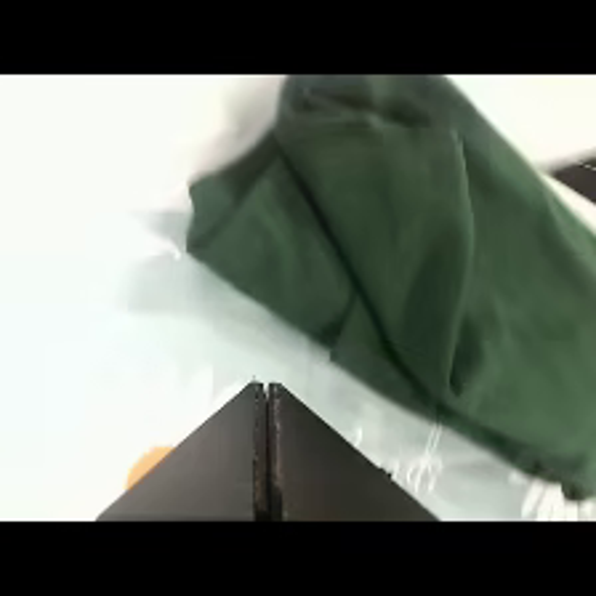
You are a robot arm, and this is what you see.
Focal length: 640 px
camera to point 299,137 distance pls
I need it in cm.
32.9 cm or so.

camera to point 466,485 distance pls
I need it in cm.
42.6 cm or so.

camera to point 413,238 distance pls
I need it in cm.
33.9 cm or so.

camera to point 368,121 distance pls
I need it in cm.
33.2 cm or so.

